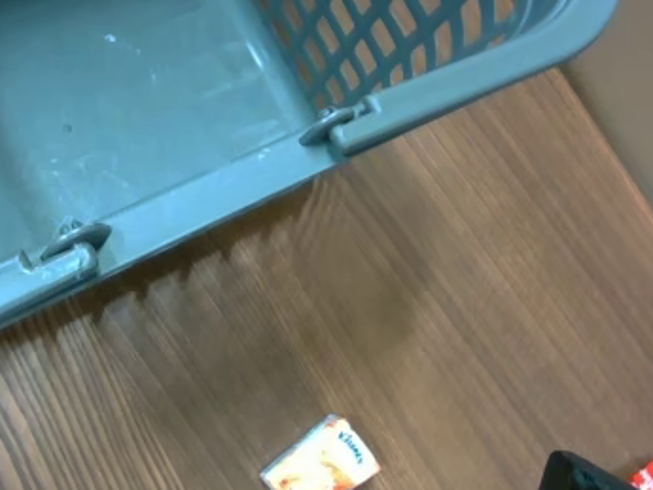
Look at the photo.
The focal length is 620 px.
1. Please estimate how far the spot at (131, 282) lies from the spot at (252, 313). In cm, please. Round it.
About 10cm.
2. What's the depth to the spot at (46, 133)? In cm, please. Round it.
About 43cm.
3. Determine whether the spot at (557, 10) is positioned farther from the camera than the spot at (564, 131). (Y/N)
N.
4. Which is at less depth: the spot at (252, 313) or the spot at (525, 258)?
The spot at (252, 313).
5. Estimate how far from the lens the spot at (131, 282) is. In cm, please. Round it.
About 45cm.
